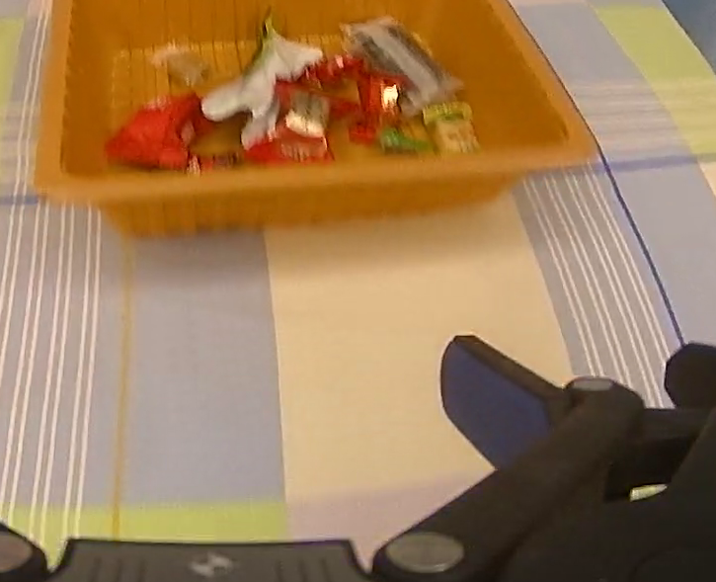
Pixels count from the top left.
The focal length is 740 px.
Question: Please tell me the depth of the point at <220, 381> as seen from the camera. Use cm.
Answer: 33.8 cm

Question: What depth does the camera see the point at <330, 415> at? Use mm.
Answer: 337 mm

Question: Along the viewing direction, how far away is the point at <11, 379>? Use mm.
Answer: 319 mm

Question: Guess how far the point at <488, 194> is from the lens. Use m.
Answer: 0.403 m

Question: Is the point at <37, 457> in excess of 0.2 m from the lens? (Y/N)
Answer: Y

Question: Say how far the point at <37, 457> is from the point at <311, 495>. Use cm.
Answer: 12.2 cm

